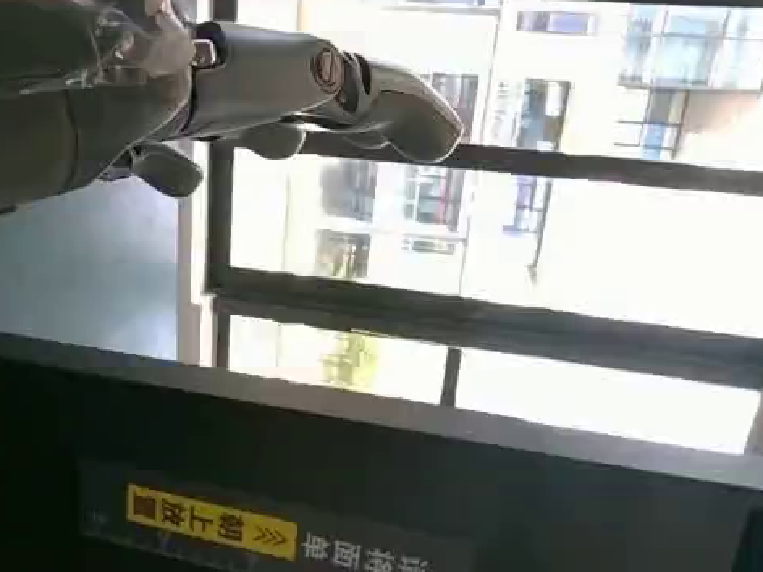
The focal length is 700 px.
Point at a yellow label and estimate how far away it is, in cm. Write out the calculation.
Location: (228, 525)
Endpoints: (126, 502), (296, 542)
Span in pixels = √((296 - 126)² + (542 - 502)²) = 175 px
Real span ≈ 8.9 cm
Depth = focal length × real span / span in pixels = 700 × 8.9 / 175 = 35.6 cm
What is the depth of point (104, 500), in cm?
35.3
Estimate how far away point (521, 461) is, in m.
0.286
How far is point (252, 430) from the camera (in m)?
0.322
